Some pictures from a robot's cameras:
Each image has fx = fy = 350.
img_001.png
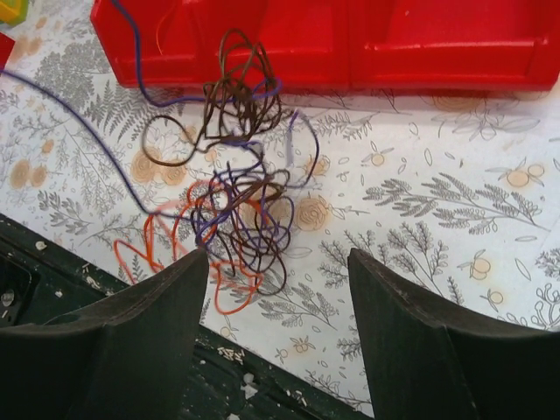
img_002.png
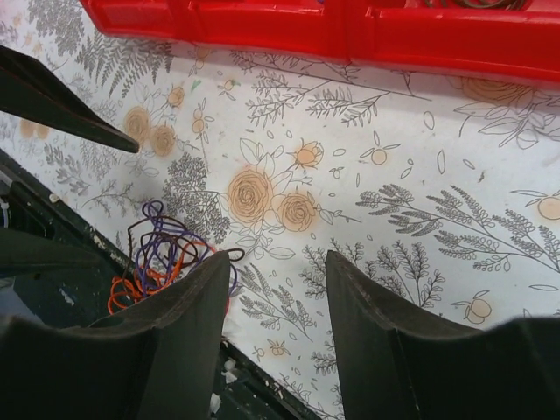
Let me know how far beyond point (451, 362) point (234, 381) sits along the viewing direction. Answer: Approximately 21.9 cm.
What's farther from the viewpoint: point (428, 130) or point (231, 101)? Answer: Point (231, 101).
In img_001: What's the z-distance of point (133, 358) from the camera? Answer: Approximately 7.6 cm.
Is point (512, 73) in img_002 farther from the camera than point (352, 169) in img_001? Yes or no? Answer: No.
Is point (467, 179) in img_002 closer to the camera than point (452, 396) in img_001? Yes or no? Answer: No.
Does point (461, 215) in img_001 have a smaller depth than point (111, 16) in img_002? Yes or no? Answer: Yes.
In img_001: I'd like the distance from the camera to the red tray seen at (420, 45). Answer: Approximately 21.3 cm.
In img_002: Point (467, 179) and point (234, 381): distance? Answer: Approximately 21.7 cm.
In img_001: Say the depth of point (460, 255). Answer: Approximately 21.9 cm.
